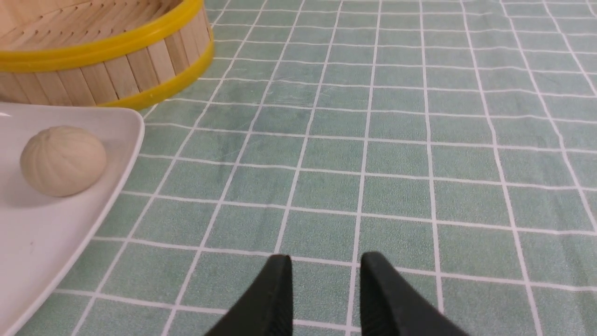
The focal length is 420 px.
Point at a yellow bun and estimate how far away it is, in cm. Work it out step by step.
Pixel: (63, 155)
Edges: (52, 127), (74, 193)
Size in the image = √((74 − 52)² + (193 − 127)²) = 70 px
Actual size ≈ 4.7 cm
Distance = focal length × actual size / size in the image = 420 × 4.7 / 70 = 28.2 cm
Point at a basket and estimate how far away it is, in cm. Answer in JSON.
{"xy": [96, 52], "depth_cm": 33.7}
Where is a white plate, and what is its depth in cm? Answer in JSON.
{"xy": [48, 225], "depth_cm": 28.0}
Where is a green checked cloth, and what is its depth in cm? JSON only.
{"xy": [380, 129], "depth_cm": 34.5}
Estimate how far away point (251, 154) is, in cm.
32.9
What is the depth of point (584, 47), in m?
0.421
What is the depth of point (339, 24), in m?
0.485
